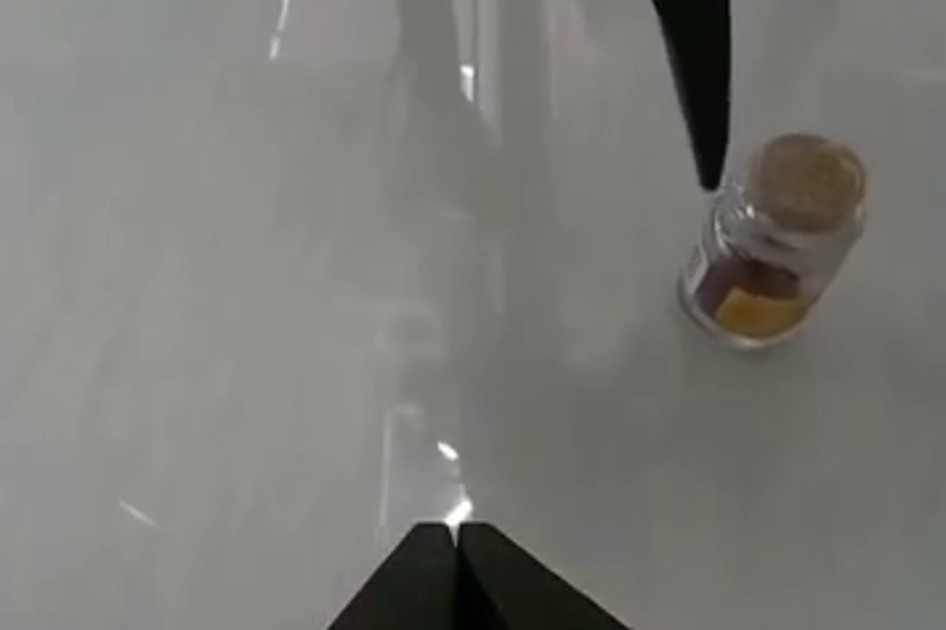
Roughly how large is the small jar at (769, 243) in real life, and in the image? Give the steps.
Physical size ≈ 6.5 cm
Edge pixels: (712, 333), (833, 145)
Size in the image = √((833 - 712)² + (333 - 145)²) = 224 px
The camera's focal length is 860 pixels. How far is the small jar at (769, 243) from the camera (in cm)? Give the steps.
Depth = focal length × physical size / size in the image = 860 × 6.5 / 224 = 25.0 cm
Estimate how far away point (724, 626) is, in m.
0.240
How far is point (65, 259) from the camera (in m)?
0.301
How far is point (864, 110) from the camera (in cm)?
33.0
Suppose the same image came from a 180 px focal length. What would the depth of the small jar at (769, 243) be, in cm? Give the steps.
Depth = focal length × physical size / size in the image = 180 × 6.5 / 224 = 5.2 cm
